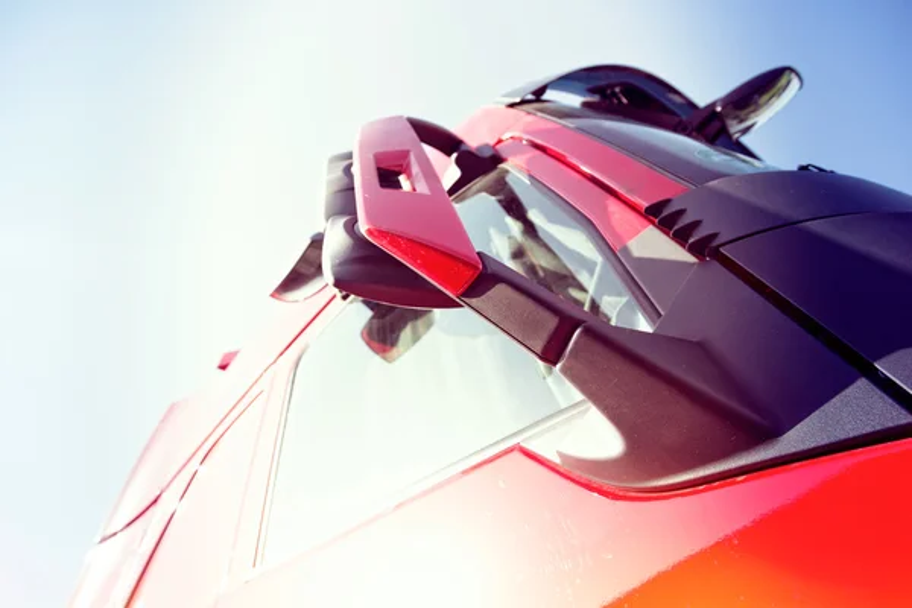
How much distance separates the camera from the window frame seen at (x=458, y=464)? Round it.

1.04m.

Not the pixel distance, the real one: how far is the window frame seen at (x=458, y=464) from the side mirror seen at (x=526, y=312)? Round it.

0.34m.

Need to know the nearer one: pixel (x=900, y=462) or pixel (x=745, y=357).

Pixel (x=900, y=462).

